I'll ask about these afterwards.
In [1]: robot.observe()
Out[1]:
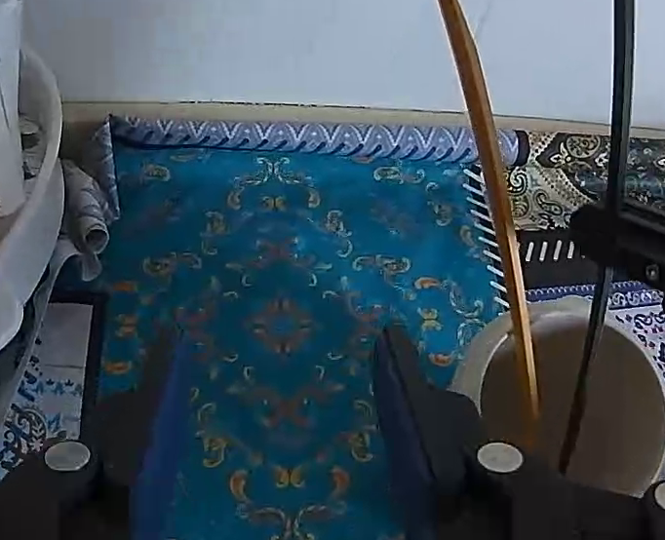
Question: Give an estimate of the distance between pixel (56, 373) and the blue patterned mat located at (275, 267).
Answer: Roughly 0.129 meters.

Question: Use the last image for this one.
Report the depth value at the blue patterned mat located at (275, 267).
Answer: Looks like 0.324 meters.

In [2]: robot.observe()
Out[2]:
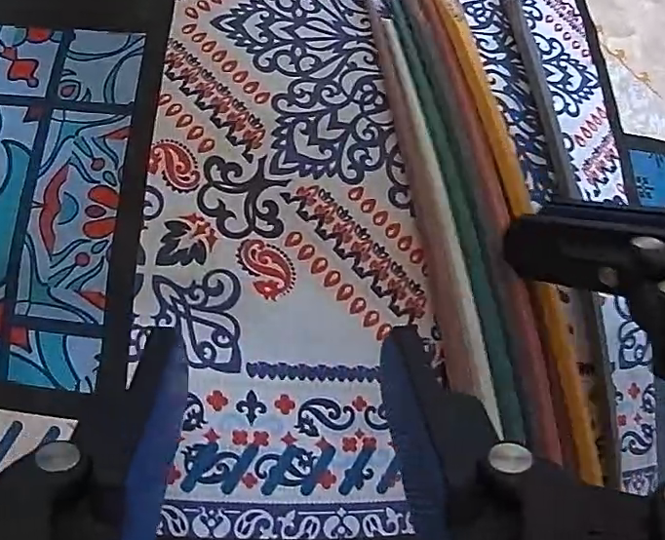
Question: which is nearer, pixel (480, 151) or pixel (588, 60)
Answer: I'd say pixel (480, 151).

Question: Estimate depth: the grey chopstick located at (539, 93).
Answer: Looks like 0.206 meters.

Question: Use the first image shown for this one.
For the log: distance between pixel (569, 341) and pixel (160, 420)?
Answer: It's about 0.176 meters.

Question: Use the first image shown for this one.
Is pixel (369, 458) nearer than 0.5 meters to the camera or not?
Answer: Yes.

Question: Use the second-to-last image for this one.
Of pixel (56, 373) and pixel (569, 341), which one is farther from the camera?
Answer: Pixel (56, 373), I'd say.

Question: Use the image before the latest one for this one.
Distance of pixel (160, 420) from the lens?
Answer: Somewhere near 0.095 meters.

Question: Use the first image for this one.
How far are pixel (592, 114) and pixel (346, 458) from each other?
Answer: approx 0.259 meters

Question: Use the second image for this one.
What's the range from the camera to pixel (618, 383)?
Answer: 0.182 meters from the camera.

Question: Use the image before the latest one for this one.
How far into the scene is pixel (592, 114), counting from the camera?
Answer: It's roughly 0.354 meters from the lens.

